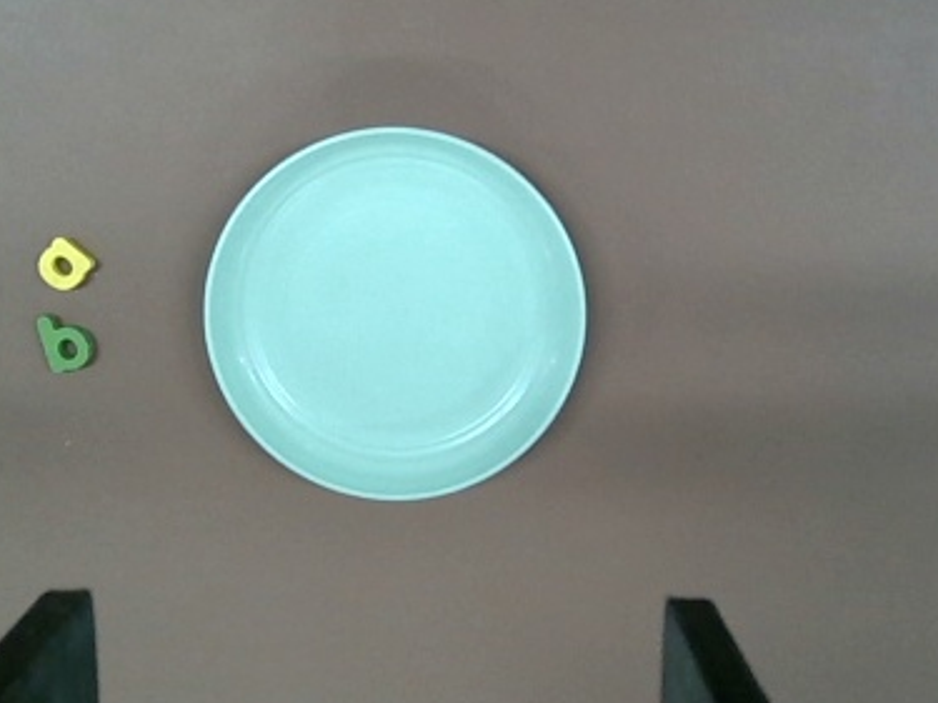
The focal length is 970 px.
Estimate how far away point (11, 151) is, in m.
0.519
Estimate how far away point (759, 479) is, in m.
0.545
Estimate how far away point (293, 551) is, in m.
0.553
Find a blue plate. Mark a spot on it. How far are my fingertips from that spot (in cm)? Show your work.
Where the fingertips would meet: pixel (387, 619), depth ≈ 16.4 cm
Blue plate: pixel (391, 281), depth ≈ 52.2 cm
Forward = object depth - fingertip depth = 52.2 - 16.4 = 35.8 cm
Right of the fingertips ≈ -2.2 cm
Down from the fingertips ≈ -5.2 cm
Distance = √(forward² + right² + down²) = √(35.8² + (-2.2)² + (-5.2)²) = 36.2 cm
